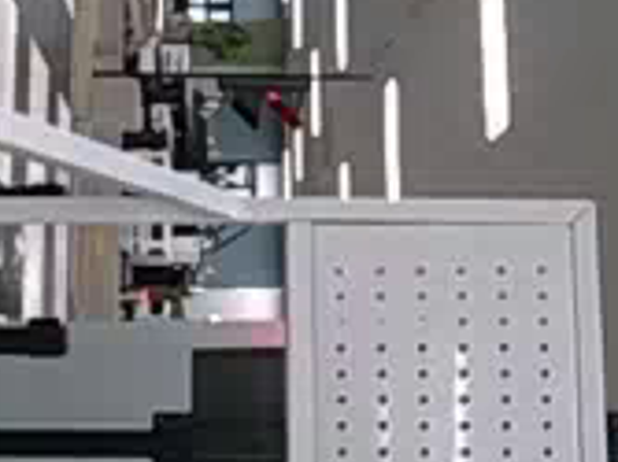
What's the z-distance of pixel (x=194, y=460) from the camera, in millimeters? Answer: Looks like 1353 mm.
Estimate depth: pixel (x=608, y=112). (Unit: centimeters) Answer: Somewhere near 334.5 cm.
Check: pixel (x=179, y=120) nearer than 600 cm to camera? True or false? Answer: false
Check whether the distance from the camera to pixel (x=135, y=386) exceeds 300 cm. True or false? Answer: false
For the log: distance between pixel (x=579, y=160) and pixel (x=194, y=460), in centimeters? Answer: Roughly 262.0 cm.
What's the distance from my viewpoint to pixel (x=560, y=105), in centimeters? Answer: The depth is 376.5 cm.
